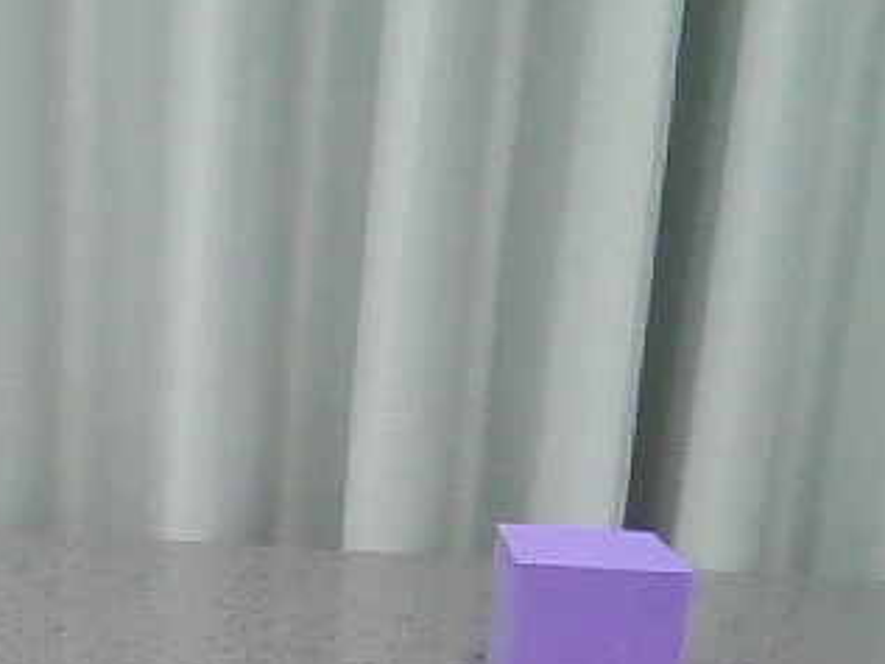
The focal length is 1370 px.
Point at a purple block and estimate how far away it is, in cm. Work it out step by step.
Pixel: (587, 598)
Edge pixels: (491, 621), (686, 633)
Size in pixels = √((686 − 491)² + (633 − 621)²) = 195 px
True size ≈ 6.8 cm
Depth = focal length × true size / size in pixels = 1370 × 6.8 / 195 = 47.8 cm
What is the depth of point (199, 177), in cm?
68.0
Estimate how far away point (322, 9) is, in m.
0.690
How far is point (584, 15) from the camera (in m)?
0.670
